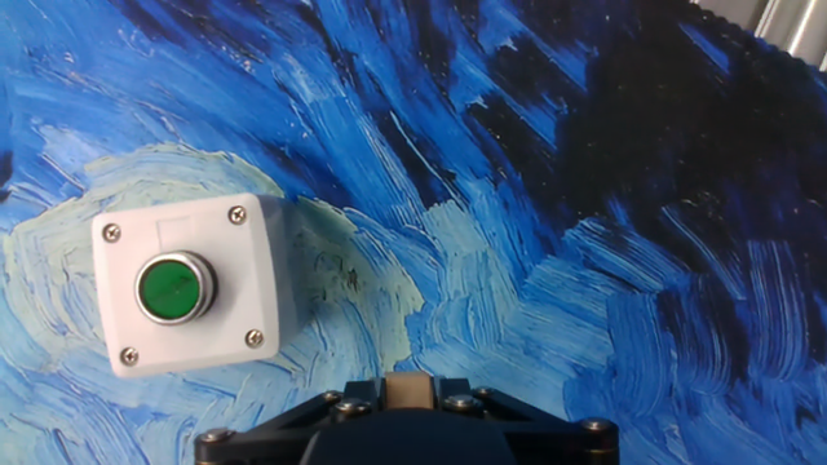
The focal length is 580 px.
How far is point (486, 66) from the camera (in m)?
0.30
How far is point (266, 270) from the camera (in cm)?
23.5
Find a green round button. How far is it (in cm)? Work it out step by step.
Pixel: (168, 286)
Opposite edges: (148, 268), (190, 310)
Apparent size = √((190 − 148)² + (310 − 268)²) = 59 px
Actual size ≈ 2.2 cm
Depth = focal length × actual size ÷ apparent size = 580 × 2.2 ÷ 59 = 21.6 cm
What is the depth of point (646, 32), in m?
0.30
